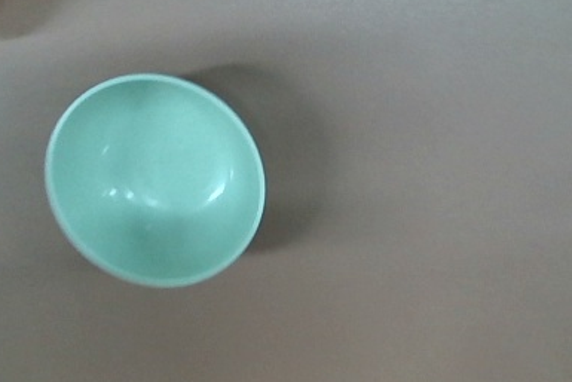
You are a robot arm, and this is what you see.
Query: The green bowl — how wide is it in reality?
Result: 5.4 inches
